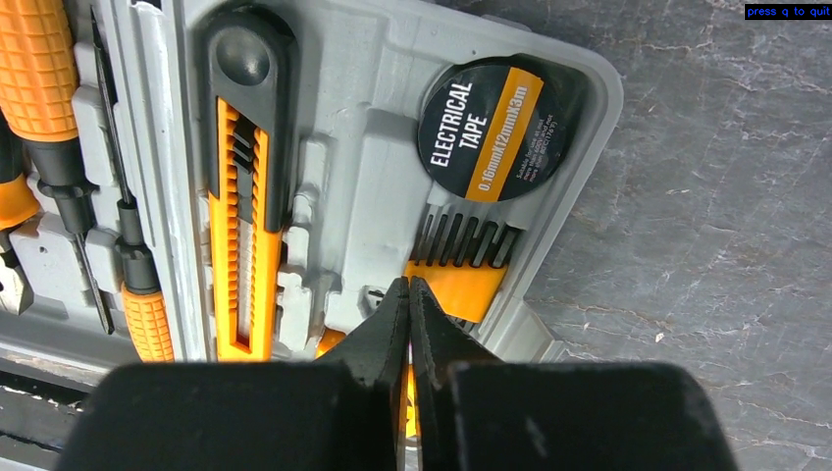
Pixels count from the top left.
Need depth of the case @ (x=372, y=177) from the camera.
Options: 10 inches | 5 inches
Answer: 5 inches
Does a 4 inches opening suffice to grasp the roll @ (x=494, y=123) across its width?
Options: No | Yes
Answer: Yes
